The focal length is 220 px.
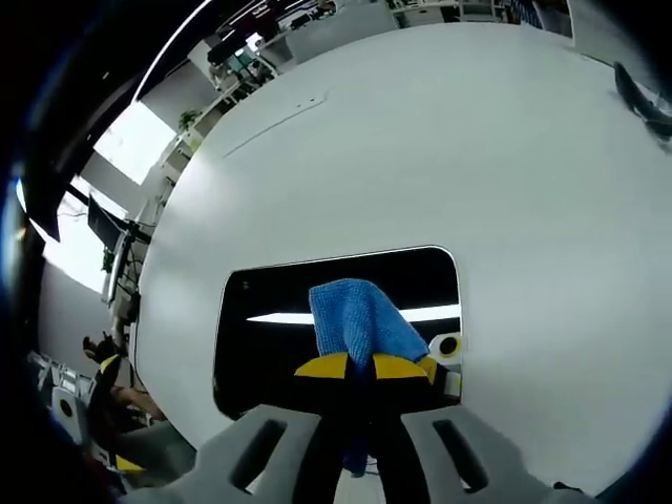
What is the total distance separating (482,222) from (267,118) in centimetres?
46.1

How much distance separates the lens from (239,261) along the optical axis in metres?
0.220

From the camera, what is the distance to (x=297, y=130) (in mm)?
293

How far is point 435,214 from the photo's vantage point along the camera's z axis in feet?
0.489

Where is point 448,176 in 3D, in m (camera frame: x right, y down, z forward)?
(0.082, -0.064, 0.157)

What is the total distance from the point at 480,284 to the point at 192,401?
12.82 inches

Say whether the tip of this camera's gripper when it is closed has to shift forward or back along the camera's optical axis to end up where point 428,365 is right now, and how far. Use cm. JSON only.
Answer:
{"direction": "back", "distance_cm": 2.2}

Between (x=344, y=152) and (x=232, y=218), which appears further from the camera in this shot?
(x=232, y=218)

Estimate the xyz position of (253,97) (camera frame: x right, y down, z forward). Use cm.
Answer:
(-36.2, -61.6, 63.6)

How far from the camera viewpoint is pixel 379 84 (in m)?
0.266

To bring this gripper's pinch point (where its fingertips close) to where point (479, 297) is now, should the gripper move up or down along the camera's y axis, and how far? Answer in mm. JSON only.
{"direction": "up", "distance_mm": 30}

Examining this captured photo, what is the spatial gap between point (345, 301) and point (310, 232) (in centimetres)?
9.5

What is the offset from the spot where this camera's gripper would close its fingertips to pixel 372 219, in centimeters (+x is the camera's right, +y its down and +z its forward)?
(0.8, -8.3, 4.2)

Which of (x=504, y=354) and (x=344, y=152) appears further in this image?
(x=344, y=152)

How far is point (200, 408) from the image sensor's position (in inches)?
6.69

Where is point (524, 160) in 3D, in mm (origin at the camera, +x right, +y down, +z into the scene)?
(152, -82, 131)

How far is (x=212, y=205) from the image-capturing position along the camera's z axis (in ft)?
1.046

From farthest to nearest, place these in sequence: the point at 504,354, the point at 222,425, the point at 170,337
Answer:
the point at 170,337, the point at 222,425, the point at 504,354

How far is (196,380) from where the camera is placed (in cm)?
18.8

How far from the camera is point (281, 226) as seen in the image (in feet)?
0.696

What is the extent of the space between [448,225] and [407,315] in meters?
0.069

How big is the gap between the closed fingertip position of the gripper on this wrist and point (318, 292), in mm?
44

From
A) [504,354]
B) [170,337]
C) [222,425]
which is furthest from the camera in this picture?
[170,337]

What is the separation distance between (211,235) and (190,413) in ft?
0.830

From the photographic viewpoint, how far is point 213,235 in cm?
27.4

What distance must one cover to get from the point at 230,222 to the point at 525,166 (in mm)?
336

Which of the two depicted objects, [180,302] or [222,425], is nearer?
[222,425]
